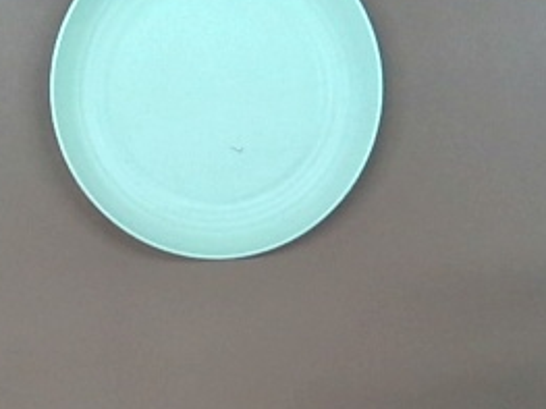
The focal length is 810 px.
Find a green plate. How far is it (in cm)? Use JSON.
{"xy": [216, 88], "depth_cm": 56.5}
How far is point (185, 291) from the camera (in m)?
0.600
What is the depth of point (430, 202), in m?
0.585
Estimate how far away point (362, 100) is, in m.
0.557
